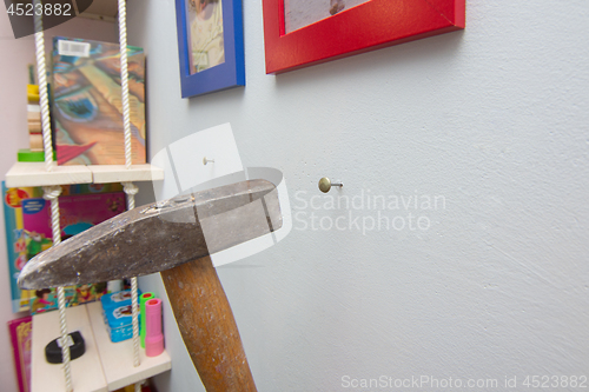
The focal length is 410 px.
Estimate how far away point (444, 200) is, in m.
0.282
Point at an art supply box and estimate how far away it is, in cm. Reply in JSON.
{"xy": [118, 314], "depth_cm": 68.3}
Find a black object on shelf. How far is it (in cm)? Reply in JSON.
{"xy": [73, 349], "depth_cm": 62.2}
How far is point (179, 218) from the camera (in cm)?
28.6
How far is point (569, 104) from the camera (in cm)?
23.8
